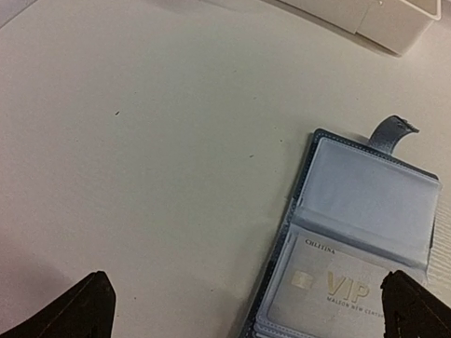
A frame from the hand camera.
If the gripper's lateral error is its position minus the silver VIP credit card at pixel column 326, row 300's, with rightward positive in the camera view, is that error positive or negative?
negative
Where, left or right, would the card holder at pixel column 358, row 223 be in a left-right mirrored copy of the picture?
left
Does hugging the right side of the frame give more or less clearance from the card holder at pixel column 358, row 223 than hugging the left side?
less
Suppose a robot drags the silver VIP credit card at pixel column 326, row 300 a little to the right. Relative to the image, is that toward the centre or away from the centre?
away from the centre
